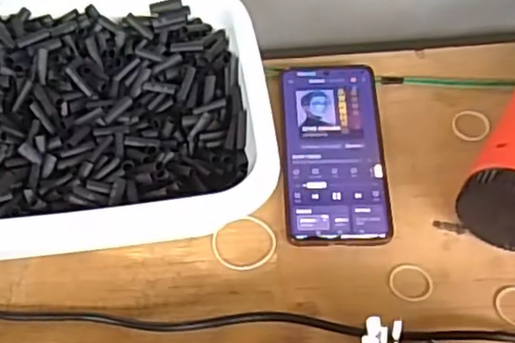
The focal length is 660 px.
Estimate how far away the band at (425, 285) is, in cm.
46.3
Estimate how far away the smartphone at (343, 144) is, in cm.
51.5
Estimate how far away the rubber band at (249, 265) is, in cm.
48.8
